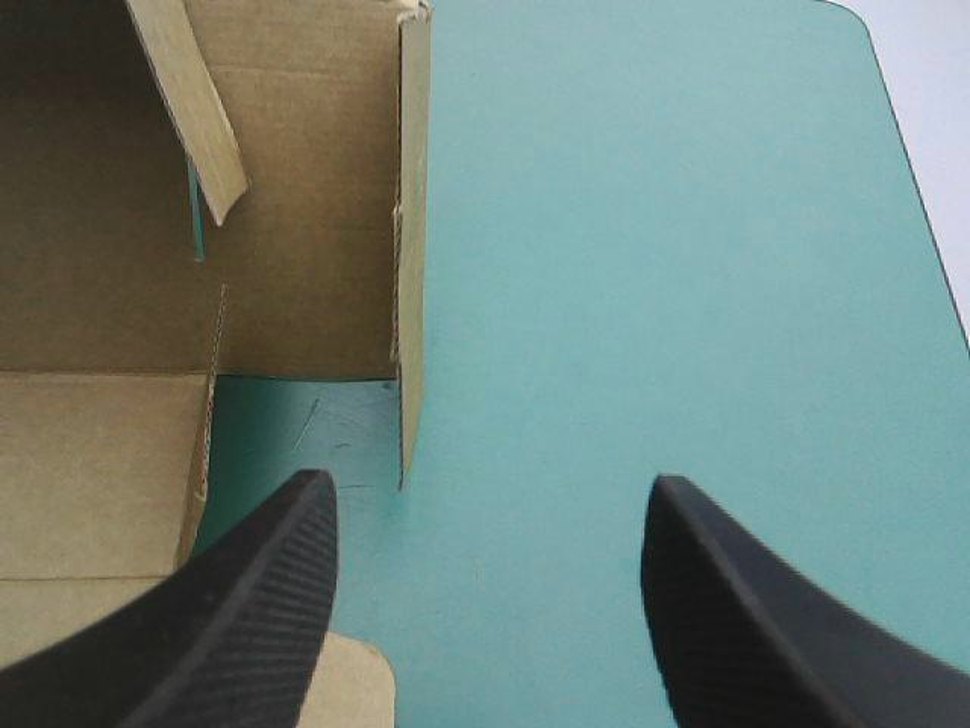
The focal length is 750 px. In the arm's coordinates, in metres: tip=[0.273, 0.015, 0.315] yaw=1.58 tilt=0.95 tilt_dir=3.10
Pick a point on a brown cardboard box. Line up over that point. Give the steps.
Brown cardboard box: at (291, 105)
Spot straight below the gripper: (442, 709)
Error right in the image ≈ -0.069 m
Error up in the image ≈ 0.180 m
Image right, in the arm's axes = (cos(yaw), sin(yaw)) = (cos(1.58), sin(1.58)) = (-0.009, 1.000)
Image up, in the arm's axes = (-sin(yaw), cos(yaw)) = (-1.000, -0.009)
Move = error right × image right + error up × image up = -0.069 × (-0.009, 1.000) + 0.180 × (-1.000, -0.009) = (-0.179, -0.071) m
Target = tip + move = (0.273, 0.015) + (-0.179, -0.071) = (0.094, -0.056) m
Distance to move = √((-0.179)² + (-0.071)²) = 0.193 m
Lined up before the move (within 0.02 m)? 0.193 ≥ 0.02, so no
